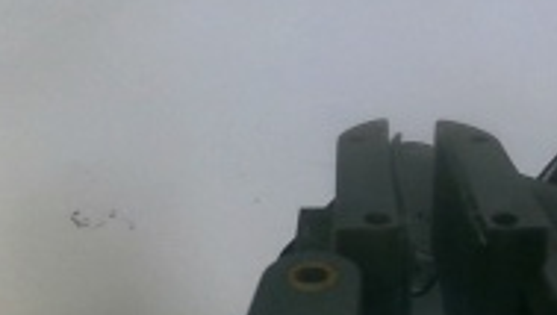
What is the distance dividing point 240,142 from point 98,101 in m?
0.09

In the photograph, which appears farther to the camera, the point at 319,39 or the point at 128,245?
the point at 319,39

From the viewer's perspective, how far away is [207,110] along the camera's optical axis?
312mm

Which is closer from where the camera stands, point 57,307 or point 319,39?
point 57,307

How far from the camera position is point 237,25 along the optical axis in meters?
0.38

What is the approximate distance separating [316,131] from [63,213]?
10.9 cm

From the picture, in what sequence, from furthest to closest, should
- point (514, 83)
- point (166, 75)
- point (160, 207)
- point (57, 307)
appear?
1. point (166, 75)
2. point (514, 83)
3. point (160, 207)
4. point (57, 307)

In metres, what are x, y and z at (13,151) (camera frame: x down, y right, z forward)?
(-0.003, -0.122, 0.314)

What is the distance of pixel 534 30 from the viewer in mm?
317

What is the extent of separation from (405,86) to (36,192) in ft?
0.55

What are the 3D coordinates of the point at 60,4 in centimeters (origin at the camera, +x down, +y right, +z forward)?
(-10.4, -14.6, 45.0)

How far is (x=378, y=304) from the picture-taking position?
75 mm

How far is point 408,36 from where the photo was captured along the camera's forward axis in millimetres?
334

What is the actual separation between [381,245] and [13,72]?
1.151 feet

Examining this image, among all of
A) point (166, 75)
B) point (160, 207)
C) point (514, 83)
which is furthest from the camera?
point (166, 75)

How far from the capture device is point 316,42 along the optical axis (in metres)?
0.35

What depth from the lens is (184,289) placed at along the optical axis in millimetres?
225

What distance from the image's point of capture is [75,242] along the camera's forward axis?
10.05 inches

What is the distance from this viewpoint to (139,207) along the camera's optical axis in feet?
0.87

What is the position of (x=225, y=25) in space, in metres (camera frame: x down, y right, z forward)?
(-0.078, -0.030, 0.381)

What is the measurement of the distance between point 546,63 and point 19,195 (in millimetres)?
244

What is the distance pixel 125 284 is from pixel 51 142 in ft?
0.36

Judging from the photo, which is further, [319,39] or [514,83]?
[319,39]
